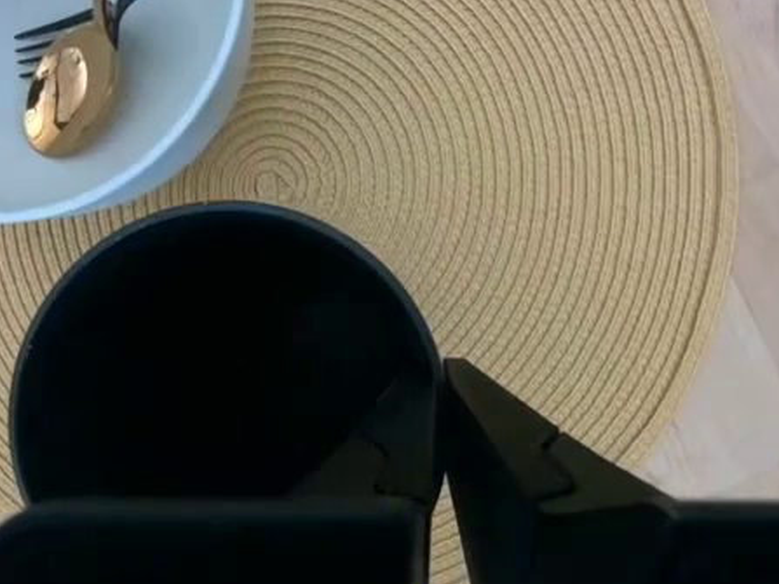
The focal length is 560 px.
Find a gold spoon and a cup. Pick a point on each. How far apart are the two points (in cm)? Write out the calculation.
Gold spoon: at (72, 89), depth ≈ 20.6 cm
Cup: at (227, 333), depth ≈ 15.9 cm
Difference in the image plane ≈ 11.2 cm
Depth difference = 20.6 - 15.9 = 4.7 cm
Straight-line distance = √(difference in the image plane² + depth difference²) = √(11.2² + 4.7²) = 12.1 cm
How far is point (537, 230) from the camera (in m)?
0.223
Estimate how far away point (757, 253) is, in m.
0.219
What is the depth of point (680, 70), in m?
0.219
